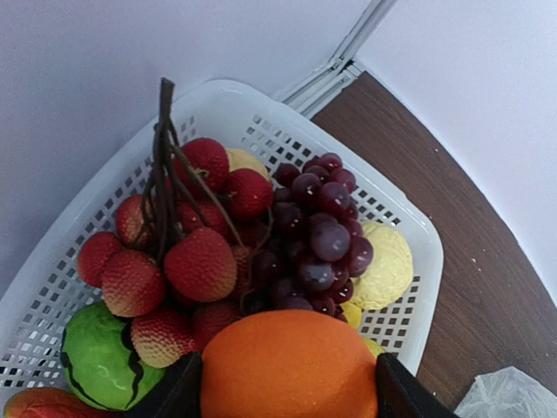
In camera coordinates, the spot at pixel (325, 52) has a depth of 45 cm.
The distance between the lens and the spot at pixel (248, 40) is 22 cm.
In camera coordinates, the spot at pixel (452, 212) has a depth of 45 cm.
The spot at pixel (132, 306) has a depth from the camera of 13 cm.
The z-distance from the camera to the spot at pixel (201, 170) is 16 cm.
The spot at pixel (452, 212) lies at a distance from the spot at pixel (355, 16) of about 37 cm.
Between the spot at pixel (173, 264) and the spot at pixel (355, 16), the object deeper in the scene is the spot at pixel (355, 16).
